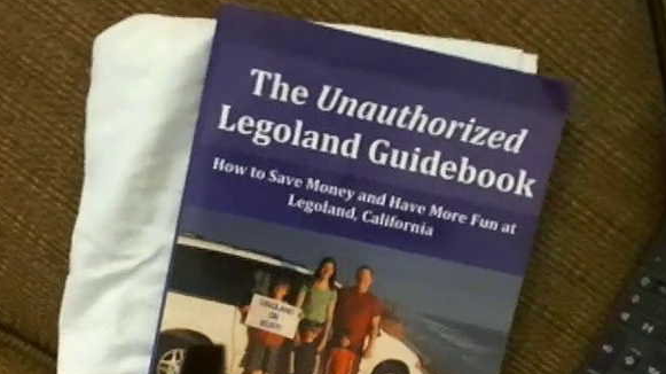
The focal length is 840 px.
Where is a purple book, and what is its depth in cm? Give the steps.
Position in the image: (374, 141)
Edge pixels: (175, 252), (508, 329)
Size in the image = sqrt((508 - 175)^2 + (329 - 252)^2) = 342 px
Real size: about 15.2 cm
Depth = focal length * real size / size in the image = 840 * 15.2 / 342 = 37.3 cm
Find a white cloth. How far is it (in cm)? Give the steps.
Position in the image: (150, 53)
Edge pixels: (73, 234), (170, 252)
Size in the image = sqrt((170 - 73)^2 + (252 - 234)^2) = 99 px
Real size: about 4.3 cm
Depth = focal length * real size / size in the image = 840 * 4.3 / 99 = 36.5 cm
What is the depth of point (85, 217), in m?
0.369
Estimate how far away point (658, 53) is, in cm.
36.8
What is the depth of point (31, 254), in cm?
40.9
